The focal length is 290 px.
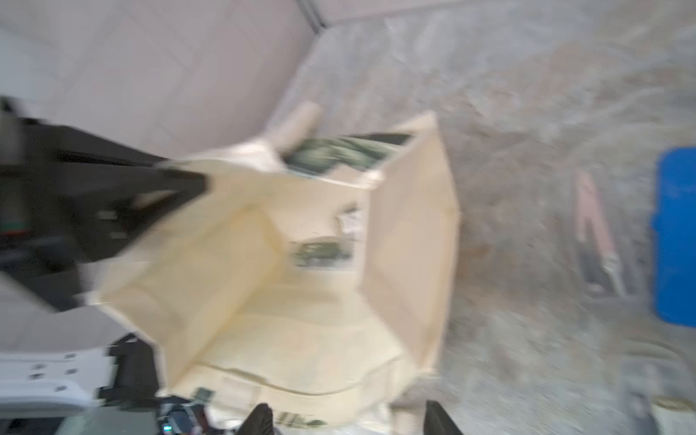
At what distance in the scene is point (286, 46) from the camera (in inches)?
32.42

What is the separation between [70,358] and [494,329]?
0.528 m

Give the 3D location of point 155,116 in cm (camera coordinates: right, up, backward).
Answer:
(-40.9, 19.7, -63.9)

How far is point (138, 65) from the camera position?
1.980 feet

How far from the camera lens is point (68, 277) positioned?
176 mm

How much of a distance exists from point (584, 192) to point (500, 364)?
0.632 ft

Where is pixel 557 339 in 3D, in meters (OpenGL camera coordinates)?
(0.201, -0.110, -0.275)

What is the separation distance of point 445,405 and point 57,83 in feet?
2.490

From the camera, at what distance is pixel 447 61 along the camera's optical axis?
49.9 cm

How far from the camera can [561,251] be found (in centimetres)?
30.4

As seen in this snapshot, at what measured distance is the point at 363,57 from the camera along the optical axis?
617 mm

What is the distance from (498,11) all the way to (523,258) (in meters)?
0.383

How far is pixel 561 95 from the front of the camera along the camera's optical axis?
0.380m

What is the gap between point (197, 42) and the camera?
0.677 meters

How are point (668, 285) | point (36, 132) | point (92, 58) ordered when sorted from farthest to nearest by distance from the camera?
1. point (92, 58)
2. point (668, 285)
3. point (36, 132)

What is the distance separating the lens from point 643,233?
27.9 centimetres

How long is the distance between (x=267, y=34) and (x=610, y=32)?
2.316ft

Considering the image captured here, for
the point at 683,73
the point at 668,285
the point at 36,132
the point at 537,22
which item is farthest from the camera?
the point at 537,22

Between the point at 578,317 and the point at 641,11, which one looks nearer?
the point at 578,317

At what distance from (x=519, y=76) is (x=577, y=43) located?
0.070m

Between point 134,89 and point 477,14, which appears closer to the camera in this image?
point 477,14

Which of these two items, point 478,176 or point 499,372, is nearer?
point 499,372

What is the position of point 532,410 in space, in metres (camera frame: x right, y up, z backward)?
(0.172, -0.169, -0.260)
